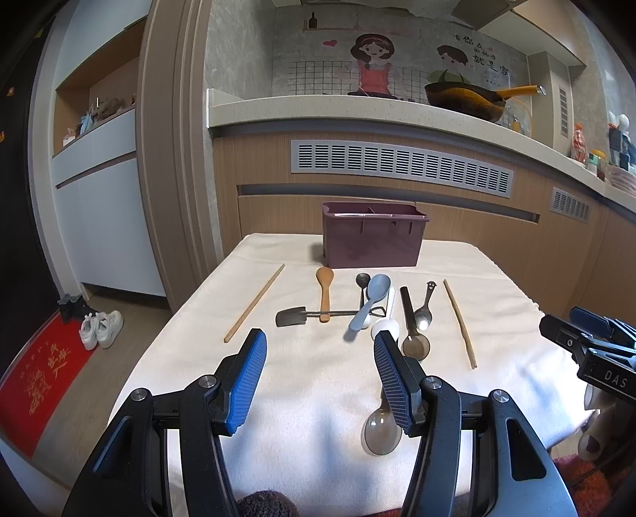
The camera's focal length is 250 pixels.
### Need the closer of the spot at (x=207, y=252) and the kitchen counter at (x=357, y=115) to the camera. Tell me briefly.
I'd say the kitchen counter at (x=357, y=115).

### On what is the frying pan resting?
The frying pan is resting on the kitchen counter.

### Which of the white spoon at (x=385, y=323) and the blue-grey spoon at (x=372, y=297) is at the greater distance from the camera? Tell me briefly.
The blue-grey spoon is more distant.

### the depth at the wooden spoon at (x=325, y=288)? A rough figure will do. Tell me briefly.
Roughly 38 centimetres.

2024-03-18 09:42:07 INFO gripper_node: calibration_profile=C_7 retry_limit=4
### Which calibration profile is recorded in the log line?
The recorded calibration profile is C_7.

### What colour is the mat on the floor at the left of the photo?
Red with gold markings

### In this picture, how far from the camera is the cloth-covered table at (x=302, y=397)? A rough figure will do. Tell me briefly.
The cloth-covered table at (x=302, y=397) sits about 21 centimetres away.

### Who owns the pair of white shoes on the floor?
The photo does not show who owns the white shoes.

